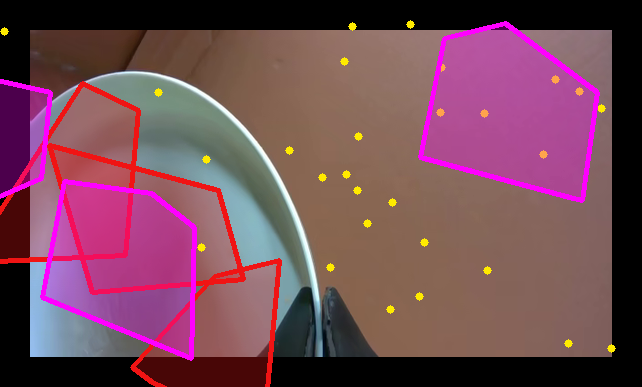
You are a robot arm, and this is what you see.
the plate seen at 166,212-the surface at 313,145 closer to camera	The plate seen at 166,212.
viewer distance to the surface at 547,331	33.8 cm.
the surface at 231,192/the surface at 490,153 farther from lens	The surface at 490,153.
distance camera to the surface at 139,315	14.2 cm.
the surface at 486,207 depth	36.9 cm.
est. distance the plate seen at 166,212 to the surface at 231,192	3.8 cm.
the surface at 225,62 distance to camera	58.8 cm.
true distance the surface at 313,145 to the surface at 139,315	38.2 cm.
